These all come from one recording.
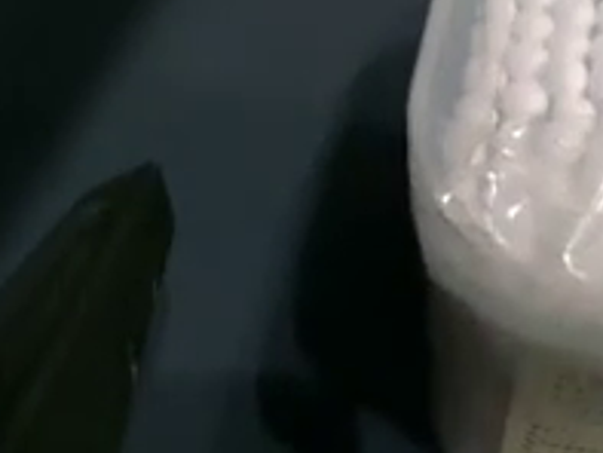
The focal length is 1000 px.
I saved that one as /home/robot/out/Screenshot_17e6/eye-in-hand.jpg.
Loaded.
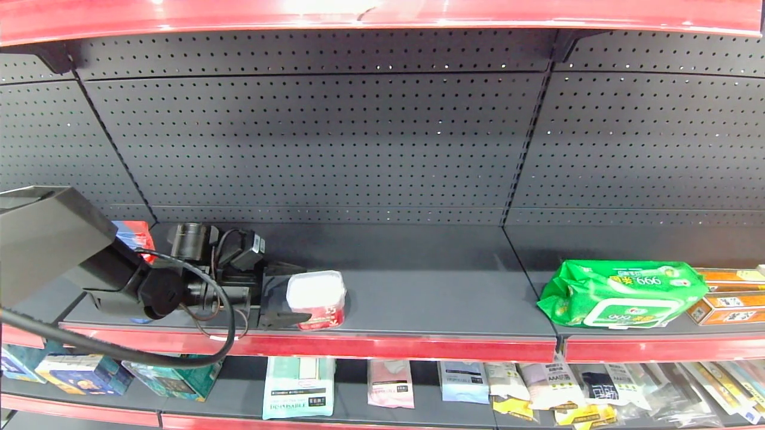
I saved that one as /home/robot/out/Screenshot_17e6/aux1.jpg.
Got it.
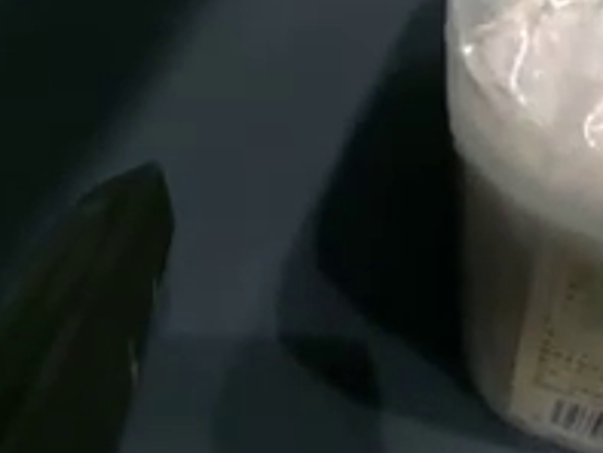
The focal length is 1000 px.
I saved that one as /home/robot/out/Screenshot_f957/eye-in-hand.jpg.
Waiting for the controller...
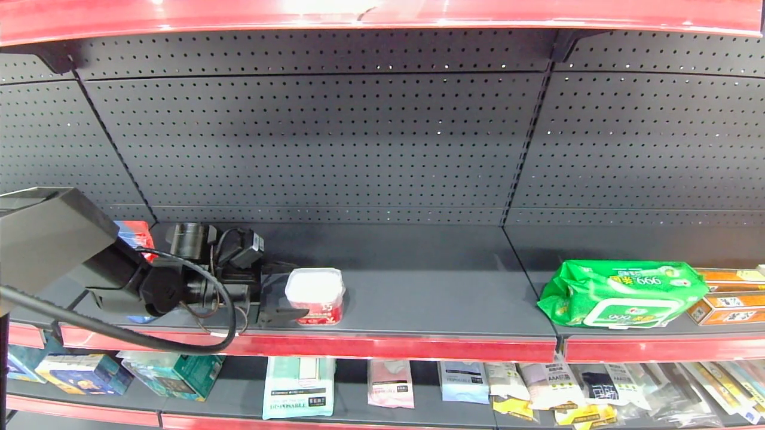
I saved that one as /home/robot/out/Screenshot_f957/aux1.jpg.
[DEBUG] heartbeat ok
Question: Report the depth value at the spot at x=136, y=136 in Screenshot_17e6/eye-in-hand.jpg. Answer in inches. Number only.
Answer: 7.9

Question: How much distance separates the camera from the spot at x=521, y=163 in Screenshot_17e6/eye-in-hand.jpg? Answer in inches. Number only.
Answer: 3.5

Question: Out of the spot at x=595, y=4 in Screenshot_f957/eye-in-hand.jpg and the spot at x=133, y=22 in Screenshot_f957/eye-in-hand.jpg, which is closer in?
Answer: spot at x=595, y=4 in Screenshot_f957/eye-in-hand.jpg

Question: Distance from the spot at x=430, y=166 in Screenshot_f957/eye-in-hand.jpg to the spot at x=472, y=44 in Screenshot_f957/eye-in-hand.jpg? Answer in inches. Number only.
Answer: 3.4

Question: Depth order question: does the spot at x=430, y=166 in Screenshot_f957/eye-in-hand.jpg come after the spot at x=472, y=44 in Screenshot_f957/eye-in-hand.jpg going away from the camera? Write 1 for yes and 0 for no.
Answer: 1

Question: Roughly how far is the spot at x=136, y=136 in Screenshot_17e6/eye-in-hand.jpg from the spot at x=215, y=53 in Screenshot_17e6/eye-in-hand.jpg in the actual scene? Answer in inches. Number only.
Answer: 0.9

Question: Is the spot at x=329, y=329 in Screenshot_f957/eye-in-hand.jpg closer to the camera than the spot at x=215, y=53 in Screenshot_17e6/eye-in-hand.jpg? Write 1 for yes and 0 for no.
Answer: 1

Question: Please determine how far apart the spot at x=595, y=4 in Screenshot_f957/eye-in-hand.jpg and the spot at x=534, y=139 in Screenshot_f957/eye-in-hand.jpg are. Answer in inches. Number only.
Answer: 0.6

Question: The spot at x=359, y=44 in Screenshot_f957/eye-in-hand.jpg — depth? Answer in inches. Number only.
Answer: 7.7

